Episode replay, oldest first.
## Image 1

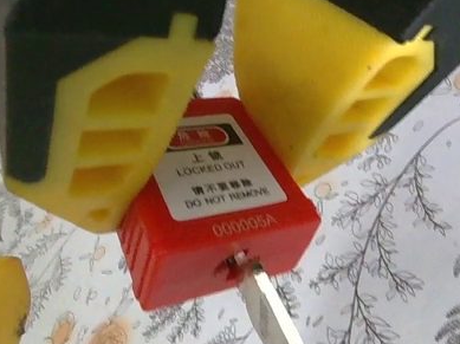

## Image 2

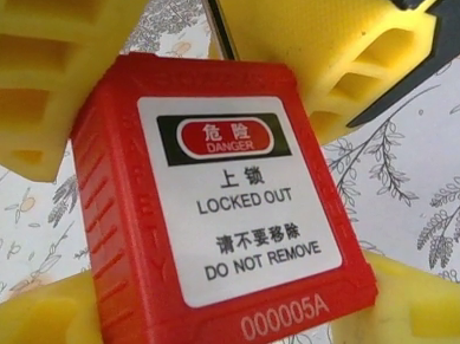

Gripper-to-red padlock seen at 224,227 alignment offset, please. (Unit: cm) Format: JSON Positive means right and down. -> {"right_cm": -0.4, "down_cm": -2.8}
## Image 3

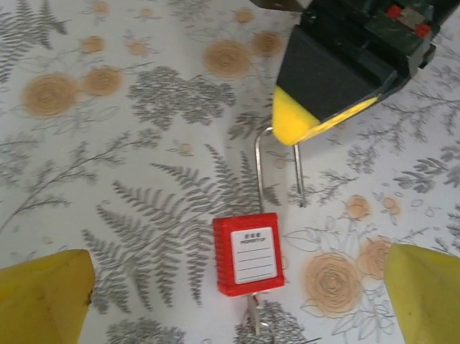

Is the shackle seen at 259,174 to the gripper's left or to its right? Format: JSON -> {"result": "right"}
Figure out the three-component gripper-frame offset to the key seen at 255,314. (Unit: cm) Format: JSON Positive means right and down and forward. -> {"right_cm": 1.2, "down_cm": 11.5, "forward_cm": 6.9}
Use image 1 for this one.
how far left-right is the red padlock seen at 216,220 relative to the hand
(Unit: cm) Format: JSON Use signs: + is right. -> {"right_cm": -0.6}
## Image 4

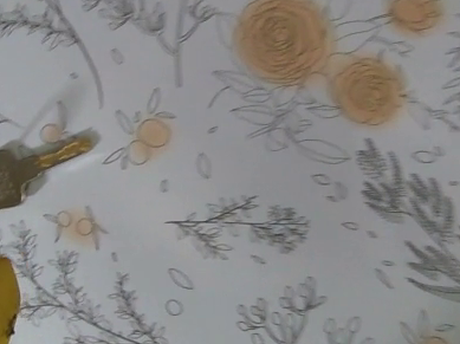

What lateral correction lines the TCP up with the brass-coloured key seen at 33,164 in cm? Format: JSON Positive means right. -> {"right_cm": -8.5}
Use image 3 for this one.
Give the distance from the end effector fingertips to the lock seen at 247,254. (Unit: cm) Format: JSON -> {"result_cm": 10.4}
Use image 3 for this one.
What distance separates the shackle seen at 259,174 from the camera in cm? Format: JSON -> {"result_cm": 24.3}
